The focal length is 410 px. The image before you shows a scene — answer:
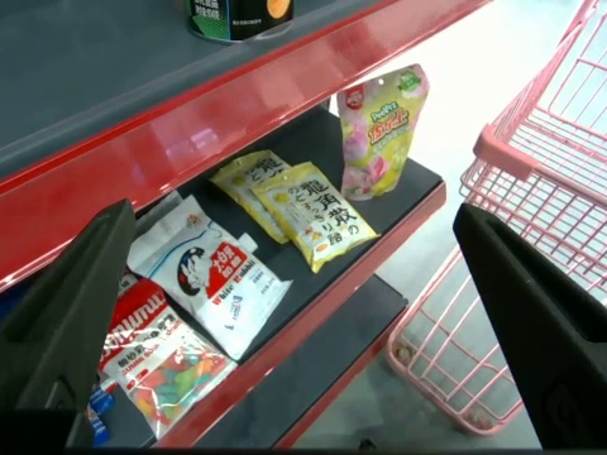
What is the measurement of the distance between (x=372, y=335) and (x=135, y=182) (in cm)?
86.7

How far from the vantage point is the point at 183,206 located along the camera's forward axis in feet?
2.001

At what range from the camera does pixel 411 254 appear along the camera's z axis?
115.2 centimetres

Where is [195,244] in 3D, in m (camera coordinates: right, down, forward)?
(-0.156, 0.026, 0.581)

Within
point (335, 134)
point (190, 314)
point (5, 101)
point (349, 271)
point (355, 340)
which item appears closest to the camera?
point (5, 101)

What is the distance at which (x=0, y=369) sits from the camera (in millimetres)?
66

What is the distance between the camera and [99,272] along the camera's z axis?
9.4 cm

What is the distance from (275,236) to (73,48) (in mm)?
453

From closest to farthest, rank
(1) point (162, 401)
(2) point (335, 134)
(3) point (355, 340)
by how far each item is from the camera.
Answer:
(1) point (162, 401), (2) point (335, 134), (3) point (355, 340)

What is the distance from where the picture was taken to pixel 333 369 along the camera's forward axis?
927 mm

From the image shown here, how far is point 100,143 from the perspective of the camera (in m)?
0.183

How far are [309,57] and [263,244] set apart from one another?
1.379 ft

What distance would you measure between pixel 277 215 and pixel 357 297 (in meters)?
0.451

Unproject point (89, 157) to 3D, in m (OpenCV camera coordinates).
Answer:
(-0.097, -0.032, 0.179)

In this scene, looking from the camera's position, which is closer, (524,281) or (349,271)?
(524,281)

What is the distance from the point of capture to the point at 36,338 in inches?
2.88

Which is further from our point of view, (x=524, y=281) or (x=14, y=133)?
(x=14, y=133)

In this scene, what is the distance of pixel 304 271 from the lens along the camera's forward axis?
2.053 ft

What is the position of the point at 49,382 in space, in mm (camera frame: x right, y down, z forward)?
(-46, 28, 71)

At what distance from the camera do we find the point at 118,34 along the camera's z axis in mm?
239

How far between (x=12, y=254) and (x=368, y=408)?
95.2cm

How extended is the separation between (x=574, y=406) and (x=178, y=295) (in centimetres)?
50.9

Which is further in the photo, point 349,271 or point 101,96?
point 349,271
